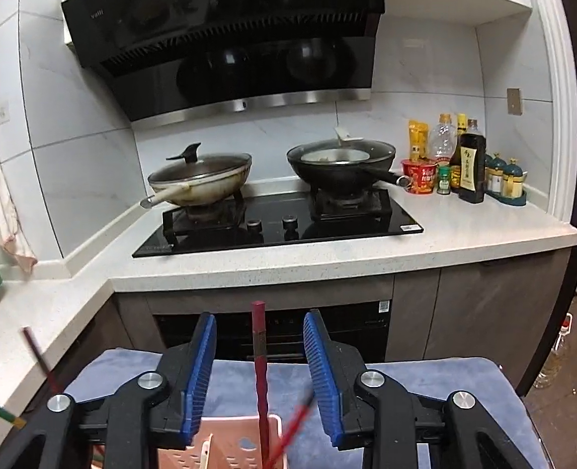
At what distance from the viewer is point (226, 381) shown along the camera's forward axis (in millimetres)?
429

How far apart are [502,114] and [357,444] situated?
4.320 feet

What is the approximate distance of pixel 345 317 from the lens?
72.3 cm

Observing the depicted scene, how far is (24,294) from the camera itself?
604 mm

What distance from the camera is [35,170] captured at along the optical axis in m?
0.571

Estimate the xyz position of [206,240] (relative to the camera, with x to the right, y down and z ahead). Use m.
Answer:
(-0.218, 0.016, 0.811)

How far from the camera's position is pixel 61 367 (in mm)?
447

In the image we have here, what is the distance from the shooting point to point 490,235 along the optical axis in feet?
2.239

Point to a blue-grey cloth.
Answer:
[432,394]

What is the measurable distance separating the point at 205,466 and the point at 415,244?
633mm

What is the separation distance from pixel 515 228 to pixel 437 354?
41.4 centimetres

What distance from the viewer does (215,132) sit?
3.661 ft

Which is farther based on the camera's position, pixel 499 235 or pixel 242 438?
pixel 499 235

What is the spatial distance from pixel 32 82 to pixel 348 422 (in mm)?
916

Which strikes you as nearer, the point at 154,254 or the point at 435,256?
the point at 435,256

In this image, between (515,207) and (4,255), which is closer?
(4,255)

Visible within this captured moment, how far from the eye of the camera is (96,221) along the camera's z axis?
83.7 centimetres

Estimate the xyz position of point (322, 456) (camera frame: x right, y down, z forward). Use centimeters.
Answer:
(4.6, 25.5, 29.4)

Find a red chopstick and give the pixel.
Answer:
(259,379)
